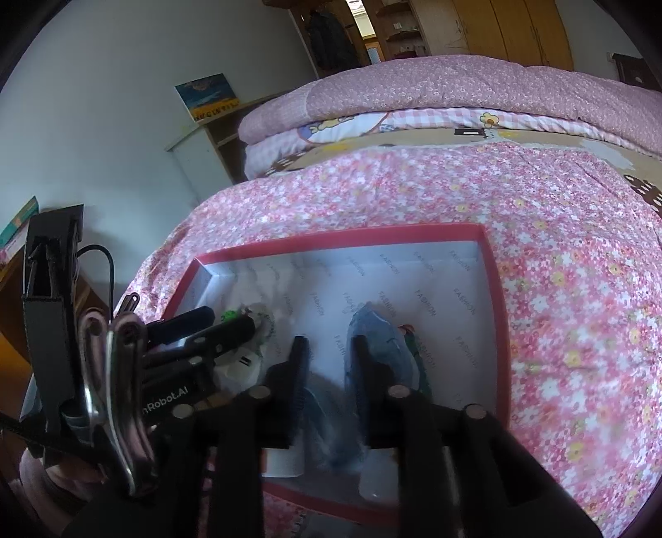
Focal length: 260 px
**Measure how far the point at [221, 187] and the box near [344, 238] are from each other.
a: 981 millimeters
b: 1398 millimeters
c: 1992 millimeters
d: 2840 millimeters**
b

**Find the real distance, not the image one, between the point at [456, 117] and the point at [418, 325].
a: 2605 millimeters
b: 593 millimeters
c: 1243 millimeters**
b

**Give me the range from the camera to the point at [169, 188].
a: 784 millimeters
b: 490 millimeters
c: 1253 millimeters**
c

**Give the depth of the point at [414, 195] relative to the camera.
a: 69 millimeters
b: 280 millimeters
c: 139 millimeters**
b

